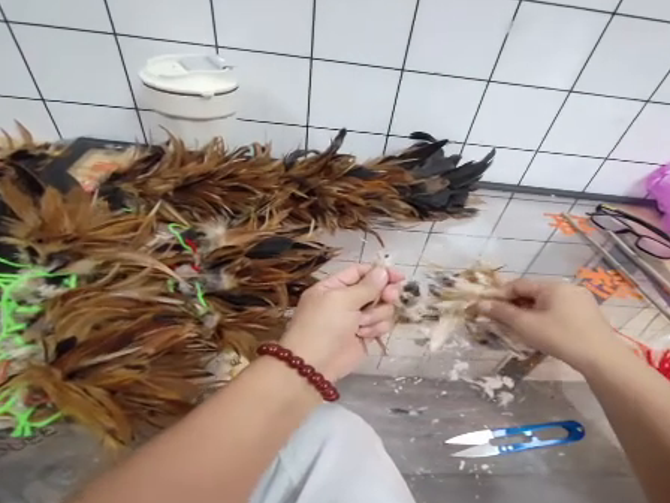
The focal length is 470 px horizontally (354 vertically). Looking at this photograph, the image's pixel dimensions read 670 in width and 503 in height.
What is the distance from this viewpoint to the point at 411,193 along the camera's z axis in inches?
20.71

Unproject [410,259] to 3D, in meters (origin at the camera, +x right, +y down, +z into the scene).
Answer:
(0.139, 0.019, 0.833)

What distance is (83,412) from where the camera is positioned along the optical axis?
0.262m

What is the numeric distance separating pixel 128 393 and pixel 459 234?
1.954ft

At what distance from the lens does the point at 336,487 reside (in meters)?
0.378

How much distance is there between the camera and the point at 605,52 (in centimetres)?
50.5

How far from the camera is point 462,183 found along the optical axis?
527mm

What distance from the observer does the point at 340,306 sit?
319mm

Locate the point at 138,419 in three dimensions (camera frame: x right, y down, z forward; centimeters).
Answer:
(-12.1, 13.9, 30.1)

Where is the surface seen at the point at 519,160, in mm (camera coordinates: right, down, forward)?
(253, -162, 630)

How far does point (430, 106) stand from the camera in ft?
1.879

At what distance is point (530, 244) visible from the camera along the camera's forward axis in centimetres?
75.9

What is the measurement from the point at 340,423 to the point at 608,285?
0.348 meters

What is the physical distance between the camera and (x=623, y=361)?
29.1cm
